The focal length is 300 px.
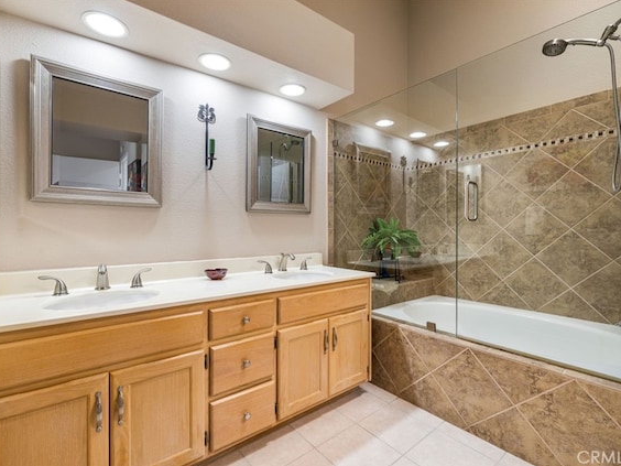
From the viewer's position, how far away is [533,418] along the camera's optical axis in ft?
4.79

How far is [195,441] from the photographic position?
126 centimetres

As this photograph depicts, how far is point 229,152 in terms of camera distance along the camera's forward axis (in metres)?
1.95

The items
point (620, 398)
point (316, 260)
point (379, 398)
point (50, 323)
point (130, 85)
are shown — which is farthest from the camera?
point (316, 260)

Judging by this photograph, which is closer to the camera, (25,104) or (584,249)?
(25,104)

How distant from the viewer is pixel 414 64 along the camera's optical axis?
309 cm

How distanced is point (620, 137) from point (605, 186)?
0.31 m

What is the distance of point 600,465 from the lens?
1291 mm

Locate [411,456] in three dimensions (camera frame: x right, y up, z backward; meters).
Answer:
(0.50, -1.12, -1.49)

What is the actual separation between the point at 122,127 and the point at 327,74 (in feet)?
4.20

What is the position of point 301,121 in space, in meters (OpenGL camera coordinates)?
(-0.08, 0.87, -2.32)

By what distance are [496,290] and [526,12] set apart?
2.21m

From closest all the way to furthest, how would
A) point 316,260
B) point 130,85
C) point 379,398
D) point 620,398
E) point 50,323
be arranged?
point 50,323
point 620,398
point 130,85
point 379,398
point 316,260

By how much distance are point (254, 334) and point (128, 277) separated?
0.75 metres

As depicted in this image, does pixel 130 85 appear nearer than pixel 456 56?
Yes

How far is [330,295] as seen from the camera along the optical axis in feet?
5.84

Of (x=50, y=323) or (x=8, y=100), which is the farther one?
(x=8, y=100)

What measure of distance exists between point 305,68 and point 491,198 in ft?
6.15

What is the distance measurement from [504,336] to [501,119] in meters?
1.73

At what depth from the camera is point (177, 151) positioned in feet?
5.76

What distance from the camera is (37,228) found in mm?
1374

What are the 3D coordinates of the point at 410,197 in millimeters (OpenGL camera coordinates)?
(908, 322, -2725)

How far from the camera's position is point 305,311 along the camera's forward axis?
165 cm
